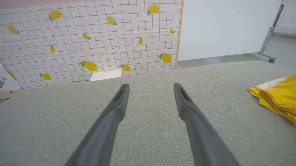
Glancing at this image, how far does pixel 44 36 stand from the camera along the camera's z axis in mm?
668

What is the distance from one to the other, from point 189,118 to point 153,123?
0.514 feet

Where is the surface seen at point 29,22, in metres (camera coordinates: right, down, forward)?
(-0.695, -0.332, 0.612)

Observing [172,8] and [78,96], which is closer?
[78,96]

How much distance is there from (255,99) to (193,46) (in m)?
0.94

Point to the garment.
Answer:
(277, 97)

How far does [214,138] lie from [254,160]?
0.624ft

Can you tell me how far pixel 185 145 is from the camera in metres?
0.18

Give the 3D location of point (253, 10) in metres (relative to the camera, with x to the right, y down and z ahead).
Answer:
(1.015, -0.666, 1.026)

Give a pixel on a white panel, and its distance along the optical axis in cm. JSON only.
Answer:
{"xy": [226, 27], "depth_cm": 107.0}

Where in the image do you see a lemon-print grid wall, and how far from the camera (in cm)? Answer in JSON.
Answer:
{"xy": [92, 39], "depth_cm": 73.9}

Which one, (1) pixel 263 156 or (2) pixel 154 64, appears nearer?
(1) pixel 263 156

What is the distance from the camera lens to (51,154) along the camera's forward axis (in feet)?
0.59

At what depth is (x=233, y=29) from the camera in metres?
1.09

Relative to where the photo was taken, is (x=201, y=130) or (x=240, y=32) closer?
(x=201, y=130)

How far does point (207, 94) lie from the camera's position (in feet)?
0.95

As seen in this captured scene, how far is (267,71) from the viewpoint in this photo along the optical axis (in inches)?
15.55

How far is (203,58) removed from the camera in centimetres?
120.6

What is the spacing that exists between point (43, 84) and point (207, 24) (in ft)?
4.76

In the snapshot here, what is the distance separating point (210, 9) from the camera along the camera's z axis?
3.101 feet
